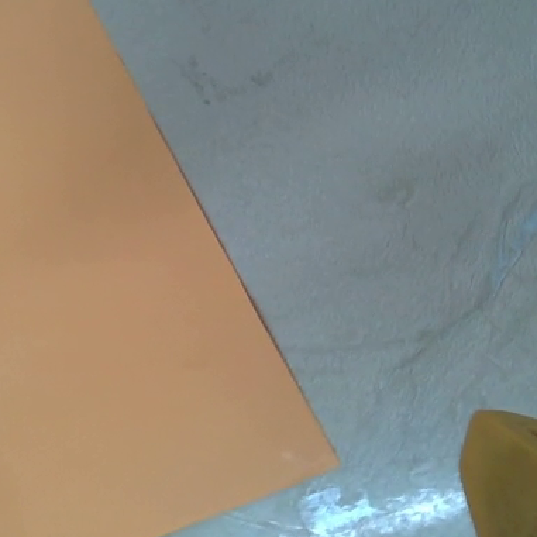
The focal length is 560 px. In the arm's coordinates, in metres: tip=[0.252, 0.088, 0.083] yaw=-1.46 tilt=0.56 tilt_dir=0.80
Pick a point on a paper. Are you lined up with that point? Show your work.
Paper: pixel (13, 264)
Where the gripper would land: (306, 343)
Error right in the picture ~ -0.104 m
Error up in the picture ~ 0.020 m
Picture right, in the arm's axes = (cos(yaw), sin(yaw)) = (cos(-1.46), sin(-1.46)) = (0.111, -0.994)
Picture up, in the arm's axes = (-sin(yaw), cos(yaw)) = (0.994, 0.111)
Move = error right * picture right + error up * picture up = -0.104 * (0.111, -0.994) + 0.020 * (0.994, 0.111) = (0.008, 0.106) m
Goal = tip + move = (0.252, 0.088) + (0.008, 0.106) = (0.260, 0.194) m
Length of the move = sqrt(0.008**2 + 0.106**2) = 0.106 m
Lined up (within 0.02 m)? 0.106 >= 0.02, so no
